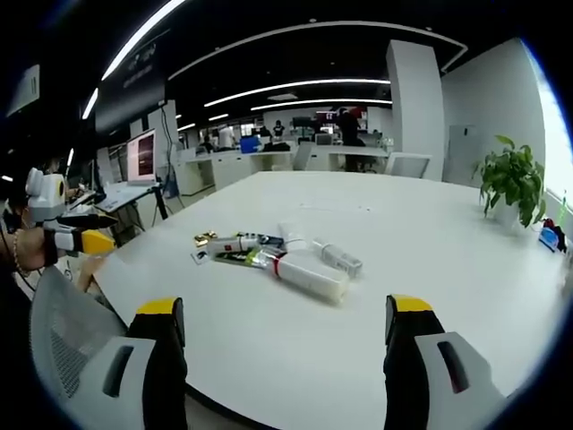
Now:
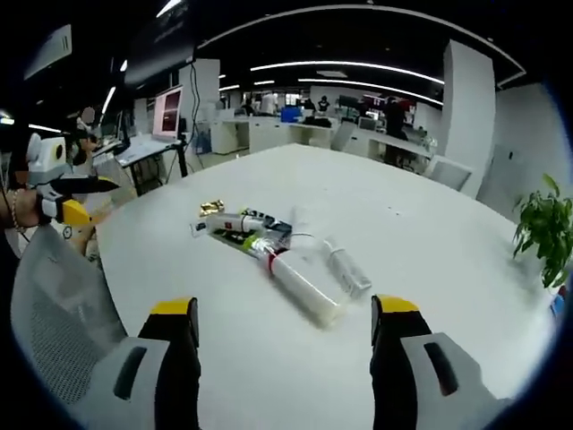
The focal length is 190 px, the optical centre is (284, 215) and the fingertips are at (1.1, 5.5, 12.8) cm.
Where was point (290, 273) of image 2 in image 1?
[295, 270]
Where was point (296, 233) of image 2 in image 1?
[289, 240]
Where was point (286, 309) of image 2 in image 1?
[298, 300]
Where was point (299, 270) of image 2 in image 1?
[302, 265]
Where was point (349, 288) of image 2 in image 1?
[346, 270]
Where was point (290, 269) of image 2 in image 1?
[294, 266]
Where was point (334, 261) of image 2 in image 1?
[326, 254]
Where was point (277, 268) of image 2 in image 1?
[282, 269]
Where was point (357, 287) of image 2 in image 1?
[352, 267]
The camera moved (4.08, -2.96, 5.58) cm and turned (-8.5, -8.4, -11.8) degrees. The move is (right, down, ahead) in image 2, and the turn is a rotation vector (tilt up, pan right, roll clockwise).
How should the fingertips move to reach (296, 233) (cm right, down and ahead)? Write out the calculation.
Same point in image 1: (289, 240)
Lens distortion: small
Corrected for the turn = (289, 240) rotated by (8.5, 8.4, 11.8) degrees = (314, 215)
Disparity in x = 314 − 296 = 18 px
Pixels from centre = 314 − 284 = 30 px
Depth = (focal length × move right − pixels from centre × move ahead) ÷ disparity = (190 × 4.08 − 30 × 5.58) ÷ 18 = (775.2 − 167.4) ÷ 18 = 607.8 ÷ 18 = 33.8 cm
Right of the camera ≈ 2.3 cm
Down from the camera ≈ 3.2 cm
From the fingertips = (right, down, depth) − fingertips = (2.3, 3.2, 33.8) − (1.1, 5.5, 12.8) = (1.2, -2.3, 21.0) cm
Between the fingers? no
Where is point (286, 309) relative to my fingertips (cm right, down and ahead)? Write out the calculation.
Same point in image 1: (298, 300)
Lens distortion: small
Corrected for the turn = (298, 300) rotated by (8.5, 8.4, 11.8) degrees = (310, 273)
Disparity in y = 273 − 309 = -36 px
Pixels from centre = 273 − 215 = 58 px
Depth = (focal length × move down − pixels from centre × move ahead) ÷ disparity = (190 × (-2.96) − 58 × 5.58) ÷ (-36) = (-562.4 − 323.64) ÷ (-36) = -886.04 ÷ (-36) = 24.6 cm
Right of the camera ≈ 0.4 cm
Down from the camera ≈ 13.4 cm
From the fingertips = (right, down, depth) − fingertips = (0.4, 13.4, 24.6) − (1.1, 5.5, 12.8) = (-0.7, 7.9, 11.8) cm
Between the fingers? no
